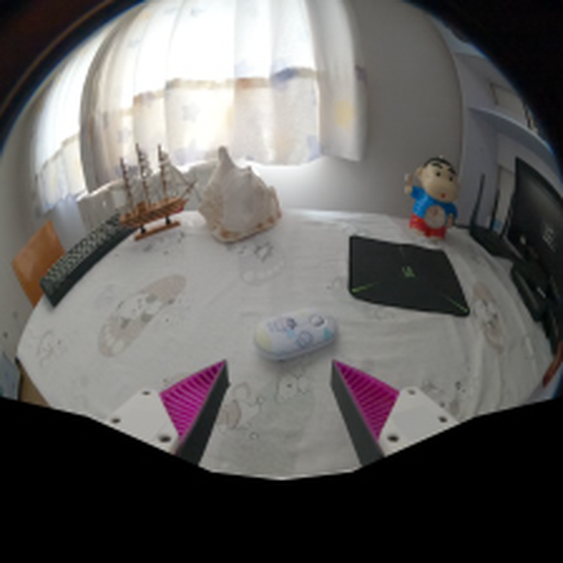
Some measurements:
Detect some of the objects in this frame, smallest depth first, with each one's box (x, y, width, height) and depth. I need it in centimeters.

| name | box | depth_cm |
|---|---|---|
| black mouse pad | [349, 236, 121, 81] | 37.3 |
| white conch shell | [199, 148, 83, 93] | 41.9 |
| cartoon boy figurine | [405, 156, 55, 83] | 44.2 |
| wooden model ship | [121, 146, 75, 93] | 45.4 |

